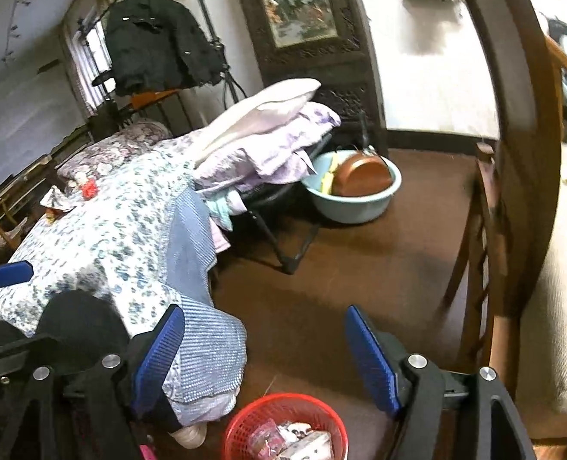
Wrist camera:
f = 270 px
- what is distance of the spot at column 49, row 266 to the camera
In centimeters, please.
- Depth: 29.7 centimeters.
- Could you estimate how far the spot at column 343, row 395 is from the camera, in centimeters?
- Somewhere near 52.4 centimeters.
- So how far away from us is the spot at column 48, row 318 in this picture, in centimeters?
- The camera is 23.4 centimeters from the spot at column 48, row 318.
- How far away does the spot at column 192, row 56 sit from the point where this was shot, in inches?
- Its depth is about 43.7 inches.
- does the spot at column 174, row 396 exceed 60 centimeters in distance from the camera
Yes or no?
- No.
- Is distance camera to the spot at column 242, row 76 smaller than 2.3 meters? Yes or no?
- Yes.
